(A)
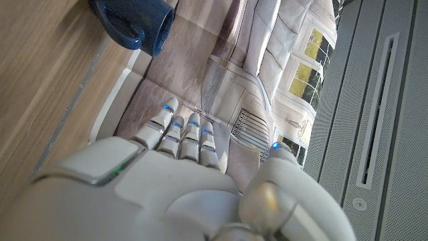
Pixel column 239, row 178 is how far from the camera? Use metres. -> 0.569m
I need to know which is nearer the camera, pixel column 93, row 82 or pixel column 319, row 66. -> pixel column 93, row 82
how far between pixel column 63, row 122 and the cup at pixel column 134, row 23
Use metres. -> 0.224m
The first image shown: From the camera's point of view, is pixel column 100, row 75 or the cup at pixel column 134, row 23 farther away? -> pixel column 100, row 75
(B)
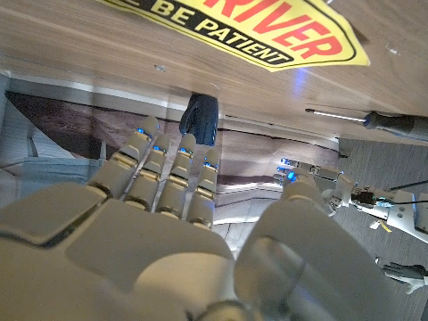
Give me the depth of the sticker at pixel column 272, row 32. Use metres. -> 0.162m
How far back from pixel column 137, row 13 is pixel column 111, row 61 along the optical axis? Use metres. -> 0.141m
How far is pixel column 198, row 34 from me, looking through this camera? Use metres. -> 0.179m
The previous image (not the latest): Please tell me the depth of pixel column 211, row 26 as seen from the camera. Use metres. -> 0.516m
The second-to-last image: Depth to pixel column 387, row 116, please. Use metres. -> 1.074m
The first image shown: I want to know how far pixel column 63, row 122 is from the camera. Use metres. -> 0.284m
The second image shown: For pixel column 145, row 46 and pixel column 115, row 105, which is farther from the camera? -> pixel column 115, row 105
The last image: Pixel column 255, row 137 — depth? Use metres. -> 0.844m
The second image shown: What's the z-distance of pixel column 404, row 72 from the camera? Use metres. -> 0.205m
